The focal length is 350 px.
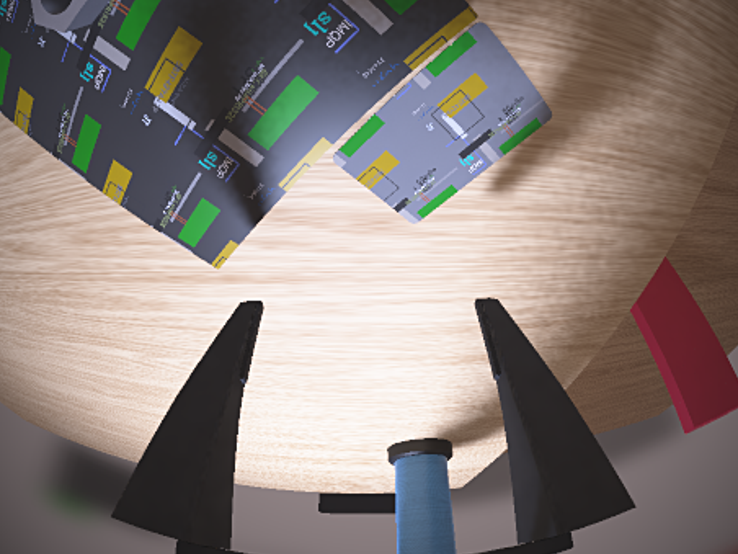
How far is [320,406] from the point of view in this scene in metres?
0.33

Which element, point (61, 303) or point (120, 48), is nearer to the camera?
point (120, 48)

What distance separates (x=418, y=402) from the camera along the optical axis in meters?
0.33

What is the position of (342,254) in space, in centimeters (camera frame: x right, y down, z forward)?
(-1.4, -1.2, 18.7)

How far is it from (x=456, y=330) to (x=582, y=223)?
113 mm

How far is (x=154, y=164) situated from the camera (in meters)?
0.13

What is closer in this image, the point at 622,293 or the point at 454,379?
the point at 622,293

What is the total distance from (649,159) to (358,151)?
15.4 centimetres

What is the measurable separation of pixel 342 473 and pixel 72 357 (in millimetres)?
475

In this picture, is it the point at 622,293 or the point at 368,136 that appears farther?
the point at 622,293

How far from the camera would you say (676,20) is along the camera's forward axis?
0.08 metres

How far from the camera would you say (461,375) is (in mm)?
288

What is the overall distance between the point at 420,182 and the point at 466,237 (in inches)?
1.71

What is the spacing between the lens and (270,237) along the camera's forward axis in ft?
0.58

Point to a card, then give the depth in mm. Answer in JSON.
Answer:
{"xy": [444, 126], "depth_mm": 134}

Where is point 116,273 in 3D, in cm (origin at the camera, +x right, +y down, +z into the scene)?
(-17.4, 0.0, 19.9)

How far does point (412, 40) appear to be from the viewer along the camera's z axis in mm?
97

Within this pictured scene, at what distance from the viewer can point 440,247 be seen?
0.18m

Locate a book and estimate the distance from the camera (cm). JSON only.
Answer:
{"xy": [193, 30], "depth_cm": 9.0}
